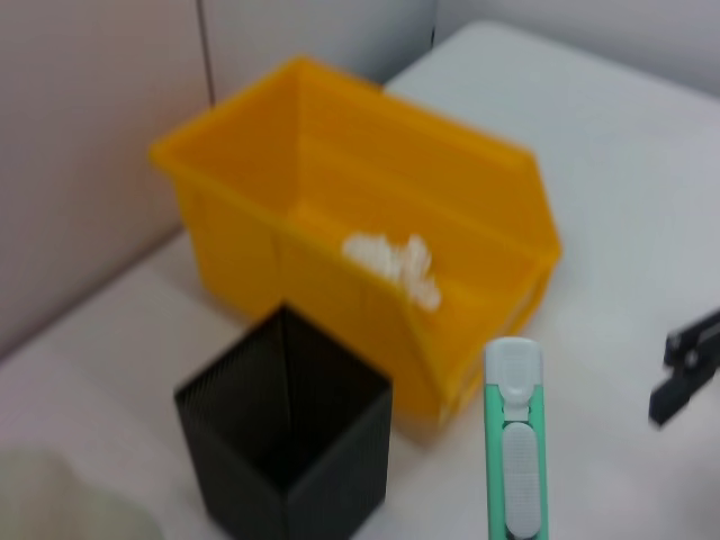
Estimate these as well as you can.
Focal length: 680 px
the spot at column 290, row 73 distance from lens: 45.7 cm.
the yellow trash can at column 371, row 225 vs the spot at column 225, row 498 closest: The spot at column 225, row 498.
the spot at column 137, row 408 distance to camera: 41.7 cm.
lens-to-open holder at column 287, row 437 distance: 40.0 cm.
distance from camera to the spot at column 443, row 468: 39.4 cm.
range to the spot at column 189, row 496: 38.0 cm.
